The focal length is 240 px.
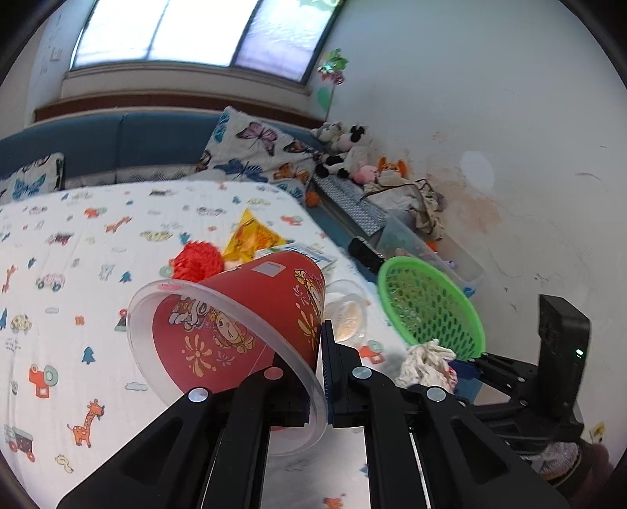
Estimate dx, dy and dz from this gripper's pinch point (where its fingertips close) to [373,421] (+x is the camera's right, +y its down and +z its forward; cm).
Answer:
(1.7, 0.8, -7.5)

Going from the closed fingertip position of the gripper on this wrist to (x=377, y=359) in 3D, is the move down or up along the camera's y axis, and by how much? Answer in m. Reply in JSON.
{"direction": "down", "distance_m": 0.079}

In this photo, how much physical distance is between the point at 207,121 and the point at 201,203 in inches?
33.28

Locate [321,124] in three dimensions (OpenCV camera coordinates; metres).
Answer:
(0.063, -1.038, 1.544)

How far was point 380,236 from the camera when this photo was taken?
3.388 ft

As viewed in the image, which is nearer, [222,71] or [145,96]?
[145,96]

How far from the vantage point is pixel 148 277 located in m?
0.240

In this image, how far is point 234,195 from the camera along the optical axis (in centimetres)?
46.2

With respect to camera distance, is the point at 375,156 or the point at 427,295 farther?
the point at 375,156

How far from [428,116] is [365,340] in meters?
1.204

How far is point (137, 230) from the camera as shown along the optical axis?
0.287 meters

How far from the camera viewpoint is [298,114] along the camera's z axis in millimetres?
1418

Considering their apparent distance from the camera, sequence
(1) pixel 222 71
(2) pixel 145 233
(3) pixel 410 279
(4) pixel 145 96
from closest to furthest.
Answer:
1. (2) pixel 145 233
2. (3) pixel 410 279
3. (4) pixel 145 96
4. (1) pixel 222 71

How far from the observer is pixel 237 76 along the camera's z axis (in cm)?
132.9

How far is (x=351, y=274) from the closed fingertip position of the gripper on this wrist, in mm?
267

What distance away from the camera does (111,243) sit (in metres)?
0.247

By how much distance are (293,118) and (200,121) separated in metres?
0.713

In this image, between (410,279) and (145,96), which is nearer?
(410,279)

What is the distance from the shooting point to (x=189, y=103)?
3.326 ft

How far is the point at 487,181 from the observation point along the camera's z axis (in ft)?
2.588

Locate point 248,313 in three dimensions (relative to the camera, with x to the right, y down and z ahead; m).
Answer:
(-0.021, 0.015, 0.075)

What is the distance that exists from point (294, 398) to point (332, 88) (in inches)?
68.44

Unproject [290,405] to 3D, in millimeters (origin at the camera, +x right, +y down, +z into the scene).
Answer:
(-7, 45, 68)

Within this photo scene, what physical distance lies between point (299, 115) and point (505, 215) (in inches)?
54.75

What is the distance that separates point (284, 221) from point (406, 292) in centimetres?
32.4

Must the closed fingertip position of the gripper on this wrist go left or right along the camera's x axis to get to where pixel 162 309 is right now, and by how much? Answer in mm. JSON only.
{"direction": "left", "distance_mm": 76}

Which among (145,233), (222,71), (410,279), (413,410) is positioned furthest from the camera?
(222,71)
